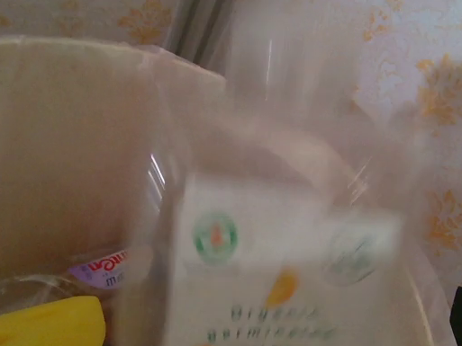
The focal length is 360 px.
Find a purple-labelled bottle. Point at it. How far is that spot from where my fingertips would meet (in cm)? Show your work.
Where the fingertips would meet: pixel (275, 306), depth ≈ 9.4 cm
Purple-labelled bottle: pixel (104, 269), depth ≈ 25.7 cm
Forward = object depth - fingertip depth = 25.7 - 9.4 = 16.3 cm
Right of the fingertips ≈ -12.3 cm
Down from the fingertips ≈ 3.4 cm
Straight-line distance = √(forward² + right² + down²) = √(16.3² + (-12.3)² + 3.4²) = 20.7 cm
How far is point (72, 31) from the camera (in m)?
0.29
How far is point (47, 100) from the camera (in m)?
0.18
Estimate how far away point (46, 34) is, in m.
0.28
